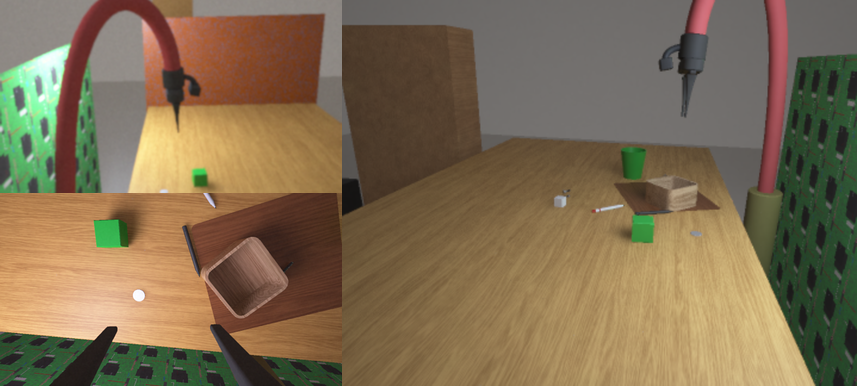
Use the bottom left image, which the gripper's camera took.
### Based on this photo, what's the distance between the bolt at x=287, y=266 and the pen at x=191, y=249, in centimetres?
Straight line: 18.0 cm.

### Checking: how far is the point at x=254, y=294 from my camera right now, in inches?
Estimated at 12.4 in.

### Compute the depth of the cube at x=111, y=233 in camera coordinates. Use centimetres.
Somewhere near 28.1 cm.

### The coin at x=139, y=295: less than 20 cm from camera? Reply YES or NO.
NO

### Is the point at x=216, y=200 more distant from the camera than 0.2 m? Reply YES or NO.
YES

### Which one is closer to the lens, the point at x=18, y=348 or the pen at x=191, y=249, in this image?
The pen at x=191, y=249 is nearer.

